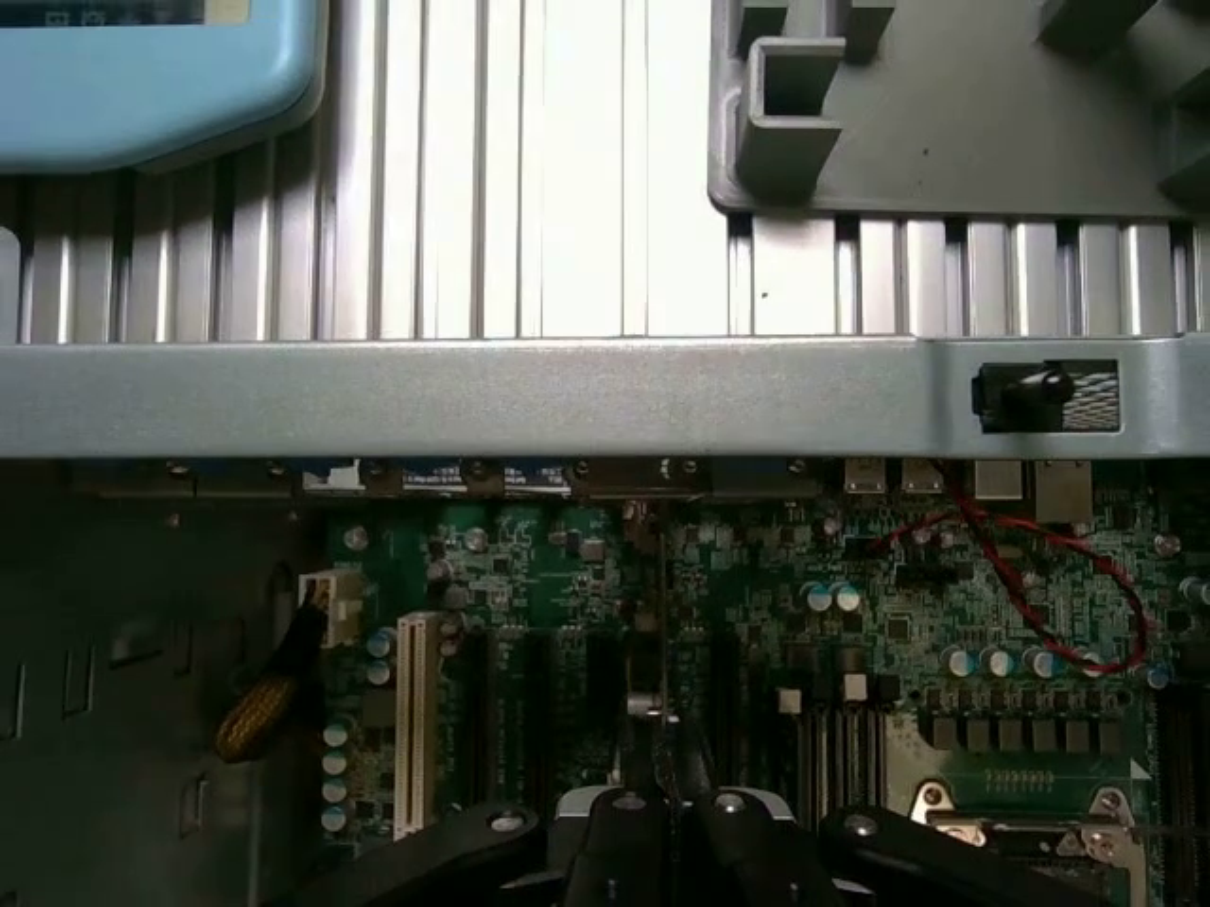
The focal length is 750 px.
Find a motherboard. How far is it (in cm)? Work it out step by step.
Pixel: (846, 650)
Edges: (326, 685), (1197, 685)
Span in the image = 1197 - 326 = 871 px
True span ~ 28.5 cm
Distance from the camera = focal length * true span / span in the image = 750 * 28.5 / 871 = 24.5 cm
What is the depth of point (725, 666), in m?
0.243
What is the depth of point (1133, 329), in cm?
26.8
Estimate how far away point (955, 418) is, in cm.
10.1
